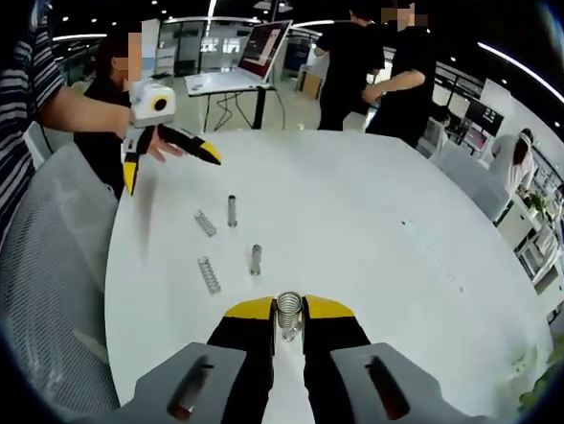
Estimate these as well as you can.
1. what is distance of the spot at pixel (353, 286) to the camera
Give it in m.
0.281 m
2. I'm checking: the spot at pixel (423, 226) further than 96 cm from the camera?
Nope
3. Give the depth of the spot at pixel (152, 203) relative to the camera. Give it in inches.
13.3 in
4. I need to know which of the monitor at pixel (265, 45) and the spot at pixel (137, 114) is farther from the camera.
The monitor at pixel (265, 45)
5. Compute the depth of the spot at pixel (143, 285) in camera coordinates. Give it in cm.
22.4 cm
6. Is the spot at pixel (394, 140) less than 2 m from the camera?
Yep
